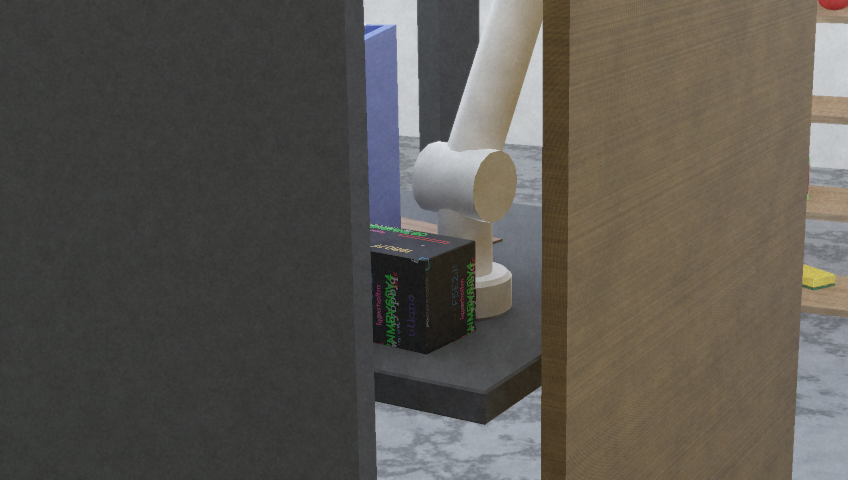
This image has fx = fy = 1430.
The spot at pixel x=360, y=393 — depth? No need to be exact. Say it as you would aloud.
Ninety centimetres.

What depth does the camera see the spot at pixel x=649, y=216 at? No need to be exact. Say it as you would aloud.
One hundred eleven centimetres.

Could you estimate how far the spot at pixel x=513, y=195 is from the camera? No need to be exact. Say it as you would aloud.
One hundred twenty-three centimetres.

What's the camera depth reading for the spot at pixel x=471, y=283? No need to be exact. Say it as you would aloud.
One hundred eighteen centimetres.

What's the depth to the spot at pixel x=489, y=237? No need to be exact. Say it as you would aloud.
One hundred twenty-three centimetres.

Looking at this photo, what's the depth of the spot at pixel x=402, y=283? No need to be exact. Say it as you would aloud.
One hundred fourteen centimetres.

